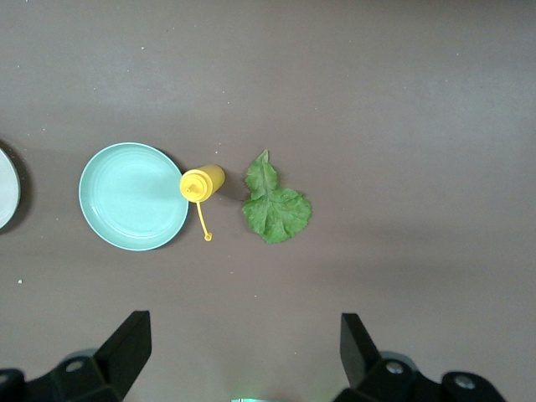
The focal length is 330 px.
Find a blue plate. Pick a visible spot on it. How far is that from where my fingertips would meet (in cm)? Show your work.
Where the fingertips would meet: at (248, 320), depth: about 16.4 cm
Blue plate: at (132, 203), depth: about 60.2 cm
Forward = object depth - fingertip depth = 60.2 - 16.4 = 43.8 cm
Right of the fingertips: about -24.5 cm
Down from the fingertips: about -5.8 cm
Total distance = sqrt(forward^2 + right^2 + down^2) = sqrt(43.8^2 + (-24.5)^2 + (-5.8)^2) = 50.5 cm
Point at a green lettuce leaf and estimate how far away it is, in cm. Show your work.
Position in the image: (278, 213)
Edge pixels: (247, 175), (295, 233)
Size in the image = sqrt((295 - 247)^2 + (233 - 175)^2) = 75 px
Actual size: about 14.1 cm
Depth = focal length * actual size / size in the image = 330 * 14.1 / 75 = 62.0 cm
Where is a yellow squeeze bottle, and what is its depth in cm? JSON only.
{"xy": [202, 182], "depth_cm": 45.0}
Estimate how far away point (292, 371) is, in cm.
67.9
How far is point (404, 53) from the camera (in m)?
0.56
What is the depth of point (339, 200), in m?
0.61
